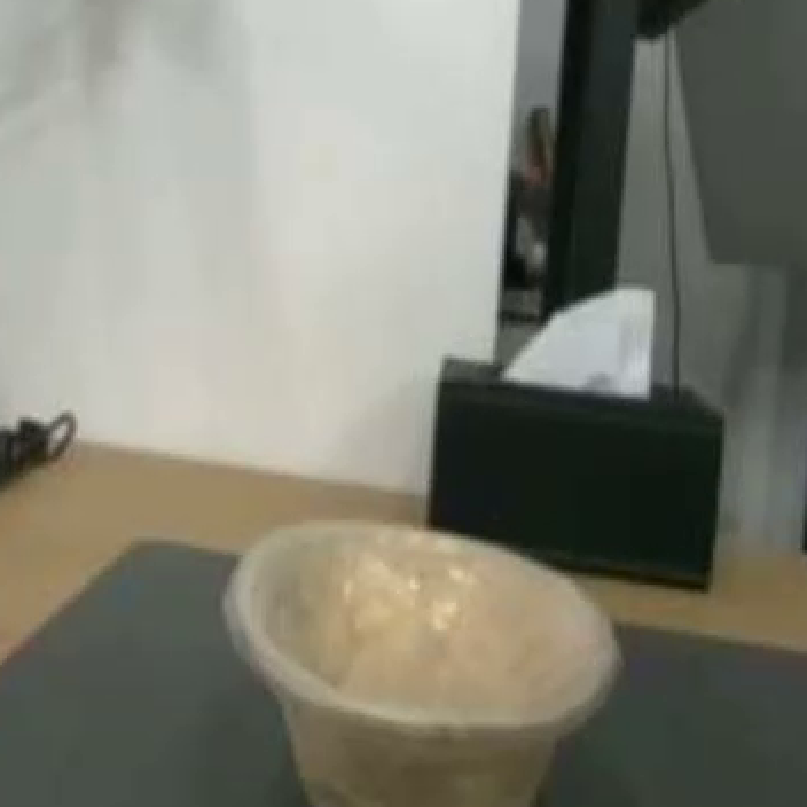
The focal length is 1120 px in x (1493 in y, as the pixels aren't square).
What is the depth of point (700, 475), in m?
0.758
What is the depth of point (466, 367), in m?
0.848
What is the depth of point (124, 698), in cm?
54.2
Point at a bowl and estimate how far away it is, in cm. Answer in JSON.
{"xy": [427, 659], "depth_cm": 50.2}
